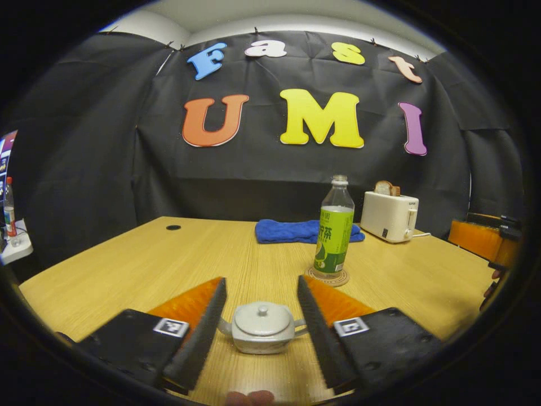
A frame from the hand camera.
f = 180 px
Q1. What's the range from the camera to the spot at (280, 97)?
[A] 1.169 m
[B] 0.675 m
[C] 0.390 m
A1. B

Q2. What is the Euclidean distance between the spot at (263, 167) and the spot at (241, 255)?
[A] 0.255 m
[B] 0.155 m
[C] 0.094 m
[D] 0.420 m
A2. D

Q3. How far into the scene is the spot at (290, 238), counting from the camera?
[A] 0.112 m
[B] 0.239 m
[C] 0.508 m
[D] 0.053 m
A3. C

Q4. 0.42 m: is the spot at (389, 163) farther than that from the camera?
[A] Yes
[B] No
A4. A

Q5. Calculate the distance from the spot at (389, 163) to the spot at (290, 238).
[A] 0.566 m
[B] 2.511 m
[C] 1.192 m
[D] 5.289 m
A5. A

